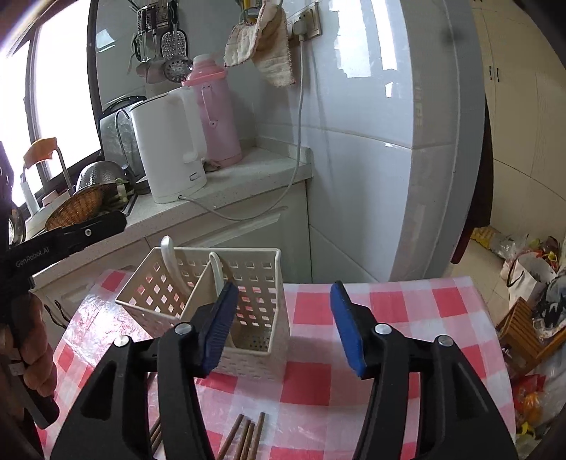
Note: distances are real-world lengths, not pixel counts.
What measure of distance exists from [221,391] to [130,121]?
1012 millimetres

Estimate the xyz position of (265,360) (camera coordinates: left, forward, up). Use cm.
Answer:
(1.7, 16.7, -11.0)

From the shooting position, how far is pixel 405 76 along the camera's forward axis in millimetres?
215

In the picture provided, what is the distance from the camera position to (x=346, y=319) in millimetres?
88

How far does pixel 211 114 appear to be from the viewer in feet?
1.71

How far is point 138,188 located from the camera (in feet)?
1.81

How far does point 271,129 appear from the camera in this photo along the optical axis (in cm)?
68.2

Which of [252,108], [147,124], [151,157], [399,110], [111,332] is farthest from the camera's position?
[252,108]

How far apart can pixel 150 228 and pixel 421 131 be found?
0.56 m

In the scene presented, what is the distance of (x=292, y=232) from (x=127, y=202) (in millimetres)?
521

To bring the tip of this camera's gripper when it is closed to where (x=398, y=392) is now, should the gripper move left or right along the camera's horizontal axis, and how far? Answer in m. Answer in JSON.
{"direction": "right", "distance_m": 0.032}

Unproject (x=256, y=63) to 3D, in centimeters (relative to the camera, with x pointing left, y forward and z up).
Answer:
(6.9, 41.9, 42.3)

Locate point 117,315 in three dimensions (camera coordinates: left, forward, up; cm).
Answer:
(32.5, 31.2, -15.8)

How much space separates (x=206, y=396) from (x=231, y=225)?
42.7 centimetres

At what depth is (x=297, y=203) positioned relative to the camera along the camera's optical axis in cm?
62.2

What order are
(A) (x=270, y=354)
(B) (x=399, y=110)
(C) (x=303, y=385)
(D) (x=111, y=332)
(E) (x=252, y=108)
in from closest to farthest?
1. (A) (x=270, y=354)
2. (C) (x=303, y=385)
3. (B) (x=399, y=110)
4. (D) (x=111, y=332)
5. (E) (x=252, y=108)

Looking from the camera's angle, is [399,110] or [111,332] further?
[111,332]

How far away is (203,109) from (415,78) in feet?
1.69

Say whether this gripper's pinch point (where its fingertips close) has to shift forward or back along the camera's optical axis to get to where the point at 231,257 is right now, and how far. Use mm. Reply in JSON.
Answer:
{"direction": "forward", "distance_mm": 77}

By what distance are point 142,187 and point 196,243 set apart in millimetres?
258

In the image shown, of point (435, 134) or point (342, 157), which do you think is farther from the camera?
point (342, 157)

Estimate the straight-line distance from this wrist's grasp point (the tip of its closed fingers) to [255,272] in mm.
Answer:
87

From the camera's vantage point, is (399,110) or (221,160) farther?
(221,160)

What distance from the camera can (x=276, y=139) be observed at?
67.4 cm

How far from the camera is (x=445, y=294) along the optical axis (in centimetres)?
27.9

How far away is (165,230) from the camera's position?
18.66 inches

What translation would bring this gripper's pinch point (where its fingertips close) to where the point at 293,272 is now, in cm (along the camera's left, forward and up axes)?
(-3.0, 63.0, -9.8)
